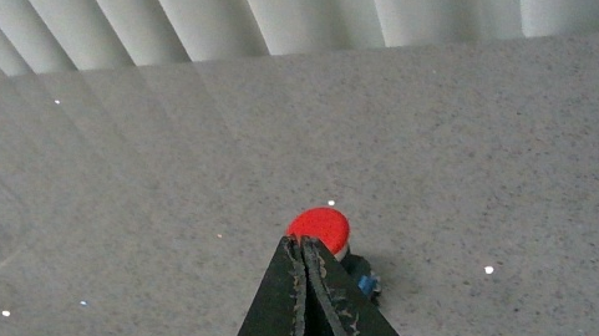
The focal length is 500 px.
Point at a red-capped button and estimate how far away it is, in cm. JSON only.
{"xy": [325, 224], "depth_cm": 27.6}
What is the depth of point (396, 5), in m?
0.53
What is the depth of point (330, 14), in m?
0.60
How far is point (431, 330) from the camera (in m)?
0.29
